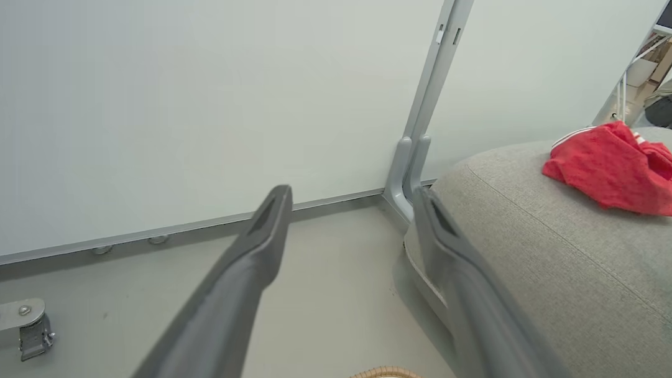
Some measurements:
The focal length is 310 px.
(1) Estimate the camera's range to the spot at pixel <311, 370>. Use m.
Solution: 0.510m
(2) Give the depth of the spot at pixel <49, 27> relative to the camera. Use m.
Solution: 0.353m
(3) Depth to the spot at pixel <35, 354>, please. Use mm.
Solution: 430mm
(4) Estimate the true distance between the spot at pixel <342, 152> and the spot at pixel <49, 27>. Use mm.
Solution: 517mm
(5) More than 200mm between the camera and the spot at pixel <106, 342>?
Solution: Yes
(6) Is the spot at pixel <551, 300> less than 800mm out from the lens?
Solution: Yes
